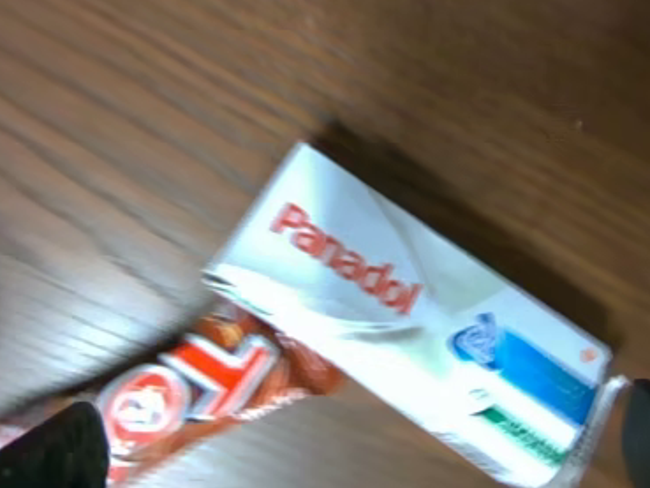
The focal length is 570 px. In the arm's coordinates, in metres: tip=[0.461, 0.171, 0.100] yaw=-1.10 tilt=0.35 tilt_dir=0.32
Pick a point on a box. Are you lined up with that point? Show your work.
Box: pixel (332, 263)
Spot straight below the gripper: (335, 330)
Gap right in the picture ≈ 0.000 m
Gap up in the picture ≈ 0.019 m
Picture right, in the arm's axes = (cos(yaw), sin(yaw)) = (cos(-1.10), sin(-1.10)) = (0.454, -0.891)
Picture up, in the arm's axes = (-sin(yaw), cos(yaw)) = (0.891, 0.454)
Move = gap right · picture right + gap up · picture up = 0.000 · (0.454, -0.891) + 0.019 · (0.891, 0.454) = (0.017, 0.009) m
Goal = tip + move = (0.461, 0.171) + (0.017, 0.009) = (0.478, 0.180) m
Distance to move = √(0.017² + 0.009²) = 0.019 m
Lined up (within 0.02 m)? 0.019 < 0.02, so yes
